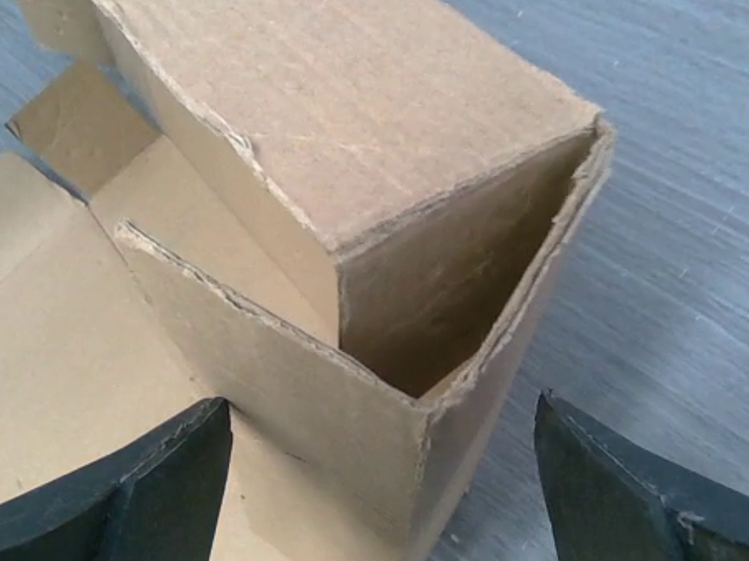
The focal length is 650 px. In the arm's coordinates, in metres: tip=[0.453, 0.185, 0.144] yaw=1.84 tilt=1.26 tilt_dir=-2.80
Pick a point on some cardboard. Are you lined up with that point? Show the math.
Cardboard: at (20, 359)
Where the gripper would land if it went straight down: (450, 486)
Gap right in the image ≈ -0.227 m
Gap up in the image ≈ 0.074 m
Image right, in the arm's axes = (cos(yaw), sin(yaw)) = (cos(1.84), sin(1.84)) = (-0.266, 0.964)
Image up, in the arm's axes = (-sin(yaw), cos(yaw)) = (-0.964, -0.266)
Move = gap right * image right + gap up * image up = -0.227 * (-0.266, 0.964) + 0.074 * (-0.964, -0.266) = (-0.011, -0.239) m
New position = tip + move = (0.453, 0.185) + (-0.011, -0.239) = (0.442, -0.054) m
Length of the move = sqrt((-0.011)^2 + (-0.239)^2) = 0.239 m
Lined up (within 0.02 m)? 0.239 >= 0.02, so no
